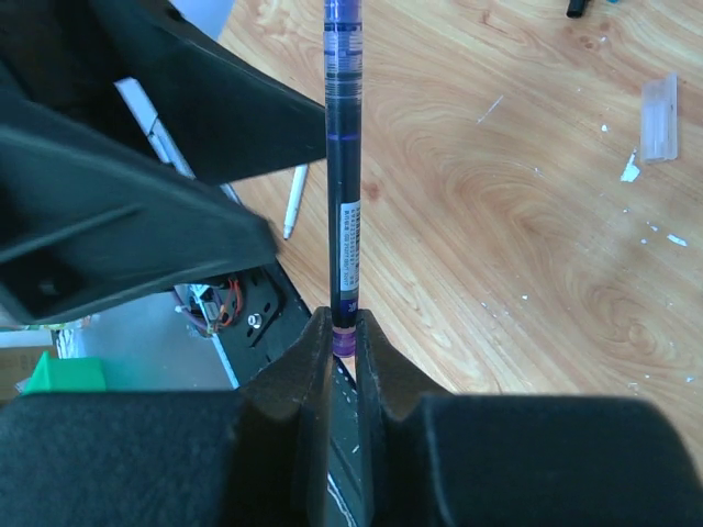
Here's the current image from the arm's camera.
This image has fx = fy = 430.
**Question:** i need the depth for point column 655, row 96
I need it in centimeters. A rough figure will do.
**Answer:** 21 centimeters

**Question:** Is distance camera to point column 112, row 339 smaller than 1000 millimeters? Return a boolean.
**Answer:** true

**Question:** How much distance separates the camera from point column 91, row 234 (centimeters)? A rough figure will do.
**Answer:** 12 centimeters

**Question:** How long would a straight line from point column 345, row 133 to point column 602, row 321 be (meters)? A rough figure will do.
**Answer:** 0.19 meters

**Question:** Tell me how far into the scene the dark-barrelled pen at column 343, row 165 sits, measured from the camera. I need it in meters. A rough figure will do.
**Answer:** 0.12 meters

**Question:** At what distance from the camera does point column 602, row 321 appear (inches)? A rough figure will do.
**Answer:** 9 inches

